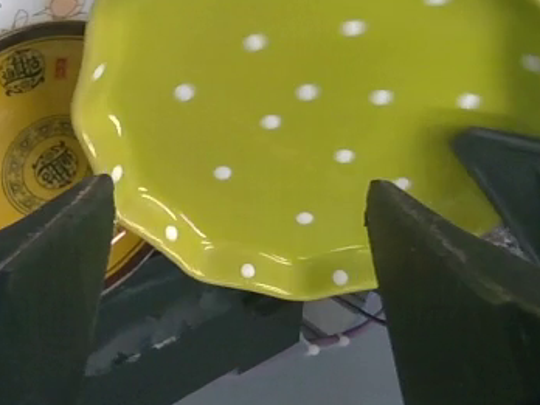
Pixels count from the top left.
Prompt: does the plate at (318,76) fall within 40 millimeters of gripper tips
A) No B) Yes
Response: A)

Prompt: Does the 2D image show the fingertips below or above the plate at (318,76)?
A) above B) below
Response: B)

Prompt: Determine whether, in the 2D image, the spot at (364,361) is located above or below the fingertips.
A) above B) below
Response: B)

